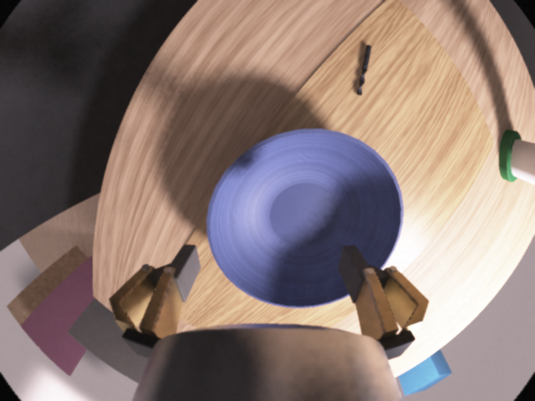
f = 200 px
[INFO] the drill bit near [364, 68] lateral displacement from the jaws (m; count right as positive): +0.089
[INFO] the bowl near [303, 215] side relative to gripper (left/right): right
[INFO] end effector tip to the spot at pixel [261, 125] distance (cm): 11.8
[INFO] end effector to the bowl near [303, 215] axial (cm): 7.9
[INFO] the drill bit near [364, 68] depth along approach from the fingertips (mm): 77
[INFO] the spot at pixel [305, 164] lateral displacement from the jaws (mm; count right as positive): +31
